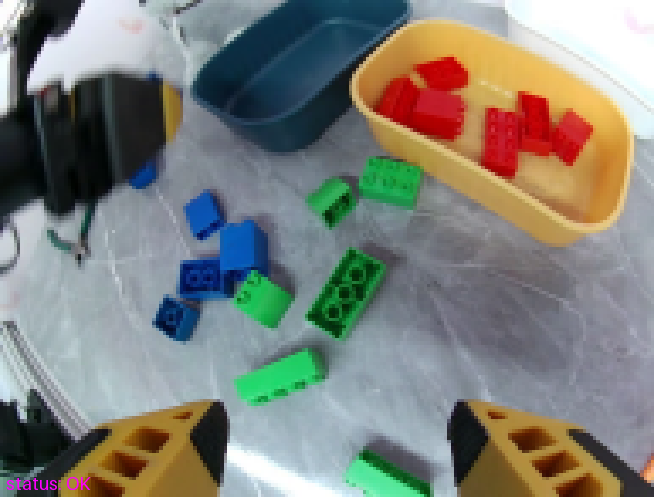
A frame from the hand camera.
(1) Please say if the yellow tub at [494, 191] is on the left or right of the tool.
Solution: right
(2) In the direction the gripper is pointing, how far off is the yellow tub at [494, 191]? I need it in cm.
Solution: 16.1 cm
